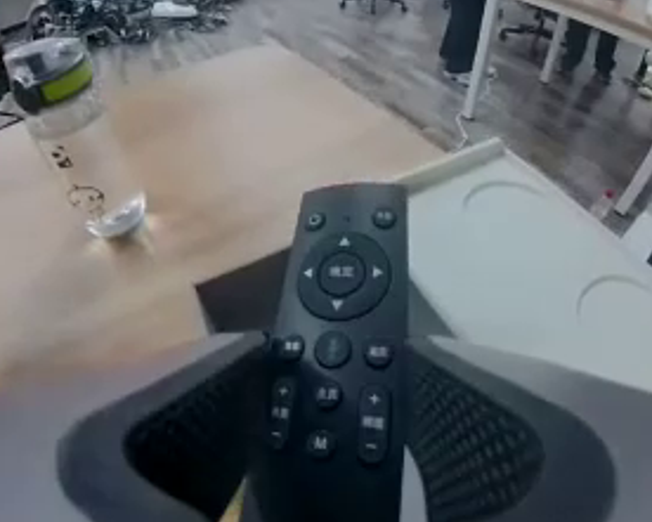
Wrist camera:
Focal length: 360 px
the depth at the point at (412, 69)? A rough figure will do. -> Roughly 207 cm
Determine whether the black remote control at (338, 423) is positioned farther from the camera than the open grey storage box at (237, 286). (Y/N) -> N
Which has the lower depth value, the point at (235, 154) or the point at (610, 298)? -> The point at (610, 298)
